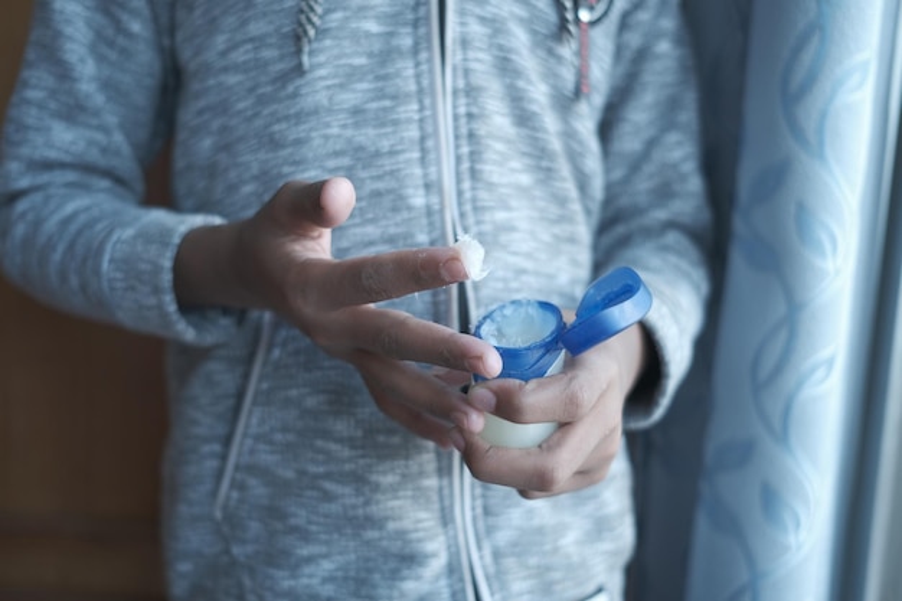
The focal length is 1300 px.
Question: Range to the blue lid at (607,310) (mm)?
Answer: 578 mm

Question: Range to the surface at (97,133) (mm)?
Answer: 759 mm

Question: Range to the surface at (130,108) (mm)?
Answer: 772 mm

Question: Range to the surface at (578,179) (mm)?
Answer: 778 mm

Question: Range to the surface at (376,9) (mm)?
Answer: 712 mm

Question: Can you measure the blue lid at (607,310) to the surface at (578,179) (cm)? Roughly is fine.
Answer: 21 cm

